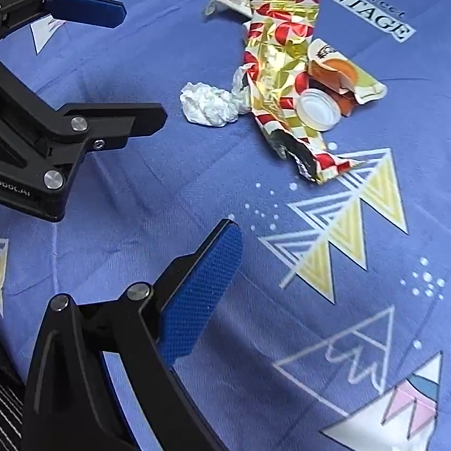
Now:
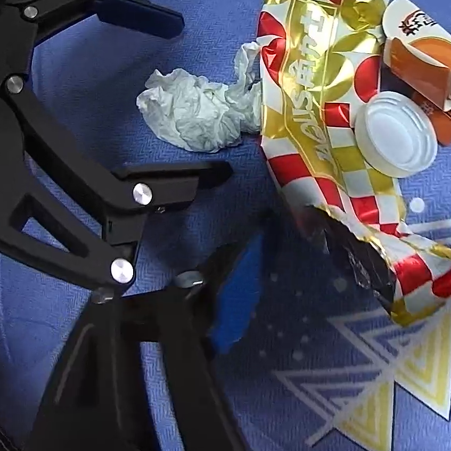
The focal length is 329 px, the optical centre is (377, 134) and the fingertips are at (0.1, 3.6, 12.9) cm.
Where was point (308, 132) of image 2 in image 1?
[273, 108]
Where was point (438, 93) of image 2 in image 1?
[337, 86]
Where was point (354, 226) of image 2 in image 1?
[298, 141]
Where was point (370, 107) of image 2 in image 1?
[303, 97]
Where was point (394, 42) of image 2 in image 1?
[312, 62]
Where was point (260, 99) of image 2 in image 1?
[248, 93]
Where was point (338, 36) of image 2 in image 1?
[285, 62]
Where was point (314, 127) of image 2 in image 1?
[276, 107]
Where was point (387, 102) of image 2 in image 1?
[312, 94]
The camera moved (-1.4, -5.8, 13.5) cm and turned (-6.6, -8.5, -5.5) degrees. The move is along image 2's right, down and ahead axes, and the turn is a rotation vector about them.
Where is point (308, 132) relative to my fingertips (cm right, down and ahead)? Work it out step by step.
Match in image 1: (273, 108)
Lens distortion: small
Corrected for the turn = (273, 108) rotated by (6.6, 8.5, 5.5) degrees = (328, 63)
Shift in y = 63 - 132 = -69 px
Pixels from centre = 63 - 134 = -71 px
Depth = (focal length × move down - pixels from centre × move ahead) / shift = (329 × (-5.8) - (-71) × 13.5) / (-69) = (-1908.2 - (-958.5)) / (-69) = -949.7 / (-69) = 13.8 cm
Right of the camera = (x - centre x) × depth / focal length = (308 - 377) × 13.8 / 329 = -2.9 cm
Down from the camera = (y - centre y) × depth / focal length = (132 - 134) × 13.8 / 329 = -0.1 cm
From the fingertips = (right, down, depth) - fingertips = (-2.9, -0.1, 13.8) - (0.1, 3.6, 12.9) = (-3.0, -3.7, 0.9) cm
If I closed now, would that point be between the fingertips? no
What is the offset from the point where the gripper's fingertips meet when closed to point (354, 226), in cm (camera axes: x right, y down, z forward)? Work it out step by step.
Match in image 1: (298, 141)
Lens distortion: small
Corrected for the turn = (298, 141) rotated by (6.6, 8.5, 5.5) degrees = (349, 98)
Shift in y = 98 - 226 = -128 px
Pixels from centre = 98 - 134 = -36 px
Depth = (focal length × move down - pixels from centre × move ahead) / shift = (329 × (-5.8) - (-36) × 13.5) / (-128) = (-1908.2 - (-486)) / (-128) = -1422.2 / (-128) = 11.1 cm
Right of the camera = (x - centre x) × depth / focal length = (354 - 377) × 11.1 / 329 = -0.8 cm
Down from the camera = (y - centre y) × depth / focal length = (226 - 134) × 11.1 / 329 = 3.1 cm
From the fingertips = (right, down, depth) - fingertips = (-0.8, 3.1, 11.1) - (0.1, 3.6, 12.9) = (-0.9, -0.5, -1.8) cm
If I closed now, would that point be between the fingertips? yes
